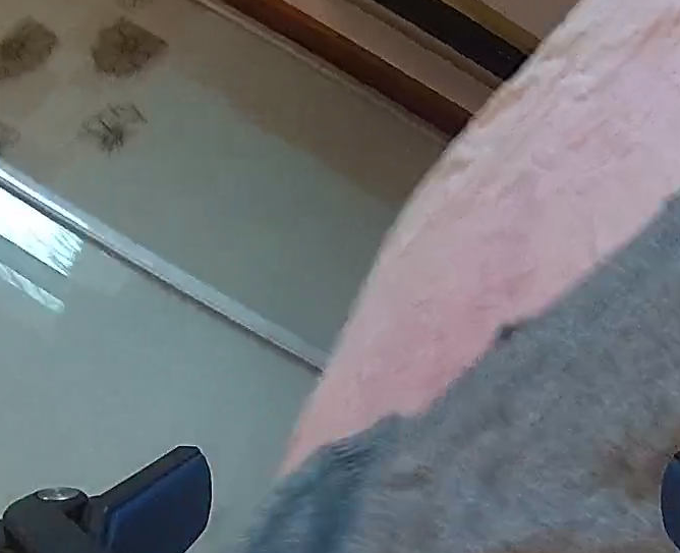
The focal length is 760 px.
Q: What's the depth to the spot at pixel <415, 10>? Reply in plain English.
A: The camera sees the spot at pixel <415, 10> at a depth of 131.7 cm.
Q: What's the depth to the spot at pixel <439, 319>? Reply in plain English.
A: The camera sees the spot at pixel <439, 319> at a depth of 55.6 cm.
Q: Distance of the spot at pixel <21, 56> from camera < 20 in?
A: Nope.
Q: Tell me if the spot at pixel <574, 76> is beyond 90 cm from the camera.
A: Nope.
